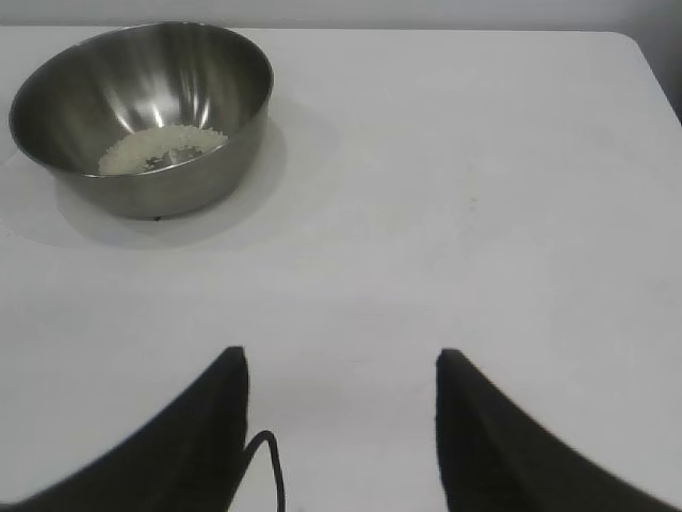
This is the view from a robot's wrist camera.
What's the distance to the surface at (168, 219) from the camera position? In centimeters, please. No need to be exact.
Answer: 47 cm
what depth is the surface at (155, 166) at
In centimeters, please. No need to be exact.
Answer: 51 cm
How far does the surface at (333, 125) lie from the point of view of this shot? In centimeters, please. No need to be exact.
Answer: 55 cm
